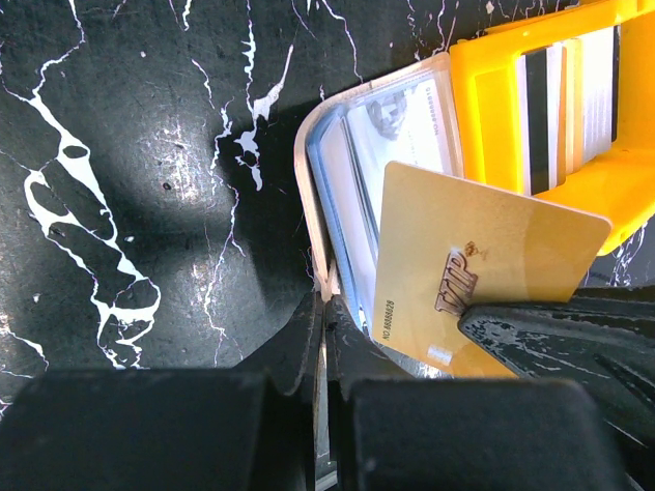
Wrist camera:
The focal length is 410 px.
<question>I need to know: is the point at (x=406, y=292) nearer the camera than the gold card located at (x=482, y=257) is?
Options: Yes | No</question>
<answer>No</answer>
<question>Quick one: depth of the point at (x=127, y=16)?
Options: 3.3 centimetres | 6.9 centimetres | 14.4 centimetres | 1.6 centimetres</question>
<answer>14.4 centimetres</answer>
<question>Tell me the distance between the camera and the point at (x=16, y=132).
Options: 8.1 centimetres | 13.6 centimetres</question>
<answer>13.6 centimetres</answer>
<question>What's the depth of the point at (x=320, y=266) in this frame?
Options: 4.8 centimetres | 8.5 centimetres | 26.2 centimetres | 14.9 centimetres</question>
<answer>14.9 centimetres</answer>
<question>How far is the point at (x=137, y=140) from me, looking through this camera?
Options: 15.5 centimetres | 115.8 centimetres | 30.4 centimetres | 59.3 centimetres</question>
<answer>15.5 centimetres</answer>
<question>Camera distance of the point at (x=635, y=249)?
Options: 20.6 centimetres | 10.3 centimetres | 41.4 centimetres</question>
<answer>41.4 centimetres</answer>
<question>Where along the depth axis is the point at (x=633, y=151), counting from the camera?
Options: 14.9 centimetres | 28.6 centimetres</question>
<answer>28.6 centimetres</answer>
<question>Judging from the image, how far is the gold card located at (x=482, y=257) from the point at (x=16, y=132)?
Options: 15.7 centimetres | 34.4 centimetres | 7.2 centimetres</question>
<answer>15.7 centimetres</answer>
